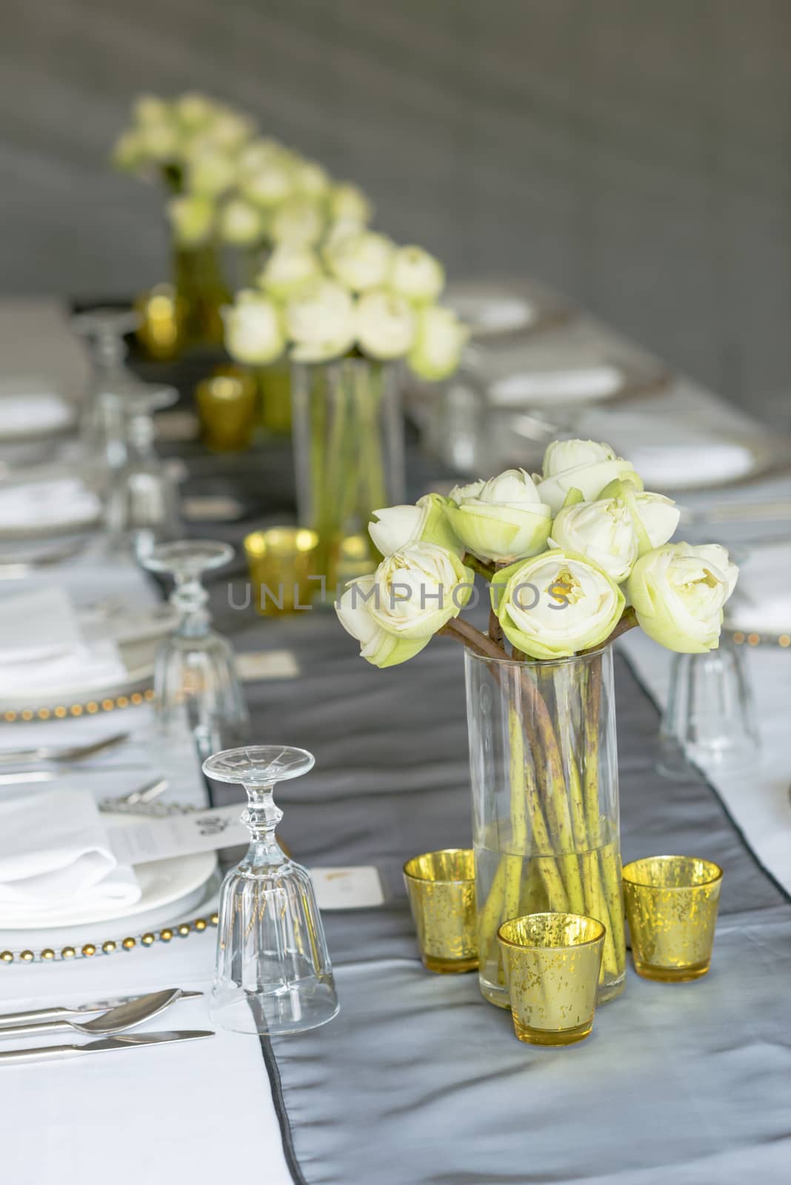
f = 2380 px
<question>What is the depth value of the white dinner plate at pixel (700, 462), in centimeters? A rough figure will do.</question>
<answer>234 centimeters</answer>
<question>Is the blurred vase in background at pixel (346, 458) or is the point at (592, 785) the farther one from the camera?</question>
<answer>the blurred vase in background at pixel (346, 458)</answer>
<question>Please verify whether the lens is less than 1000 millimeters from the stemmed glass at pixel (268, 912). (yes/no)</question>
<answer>no</answer>
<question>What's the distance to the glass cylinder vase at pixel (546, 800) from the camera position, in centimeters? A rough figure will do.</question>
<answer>126 centimeters</answer>
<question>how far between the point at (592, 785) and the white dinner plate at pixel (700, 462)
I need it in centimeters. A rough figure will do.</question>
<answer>112 centimeters</answer>
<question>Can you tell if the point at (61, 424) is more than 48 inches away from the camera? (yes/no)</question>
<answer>yes</answer>
